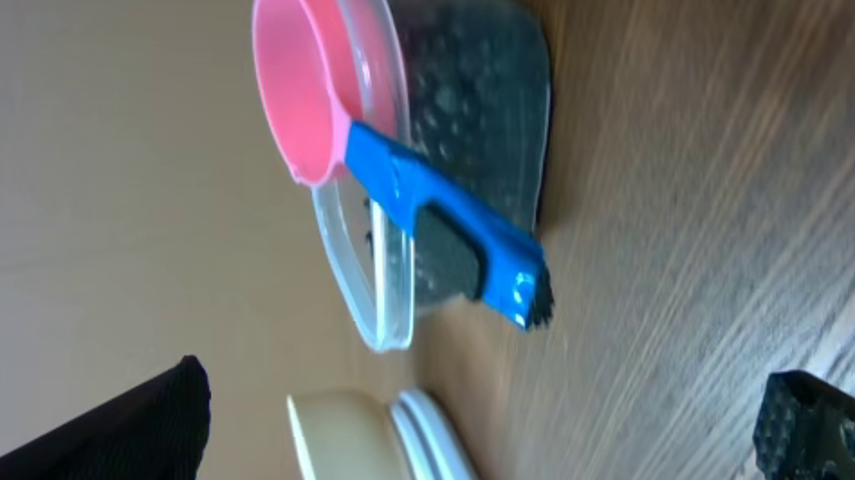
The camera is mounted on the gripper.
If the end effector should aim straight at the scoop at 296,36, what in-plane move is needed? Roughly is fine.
left: 0.08m; up: 0.03m
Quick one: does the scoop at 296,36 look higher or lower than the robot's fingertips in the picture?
higher
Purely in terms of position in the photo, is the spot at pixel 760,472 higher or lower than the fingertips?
lower
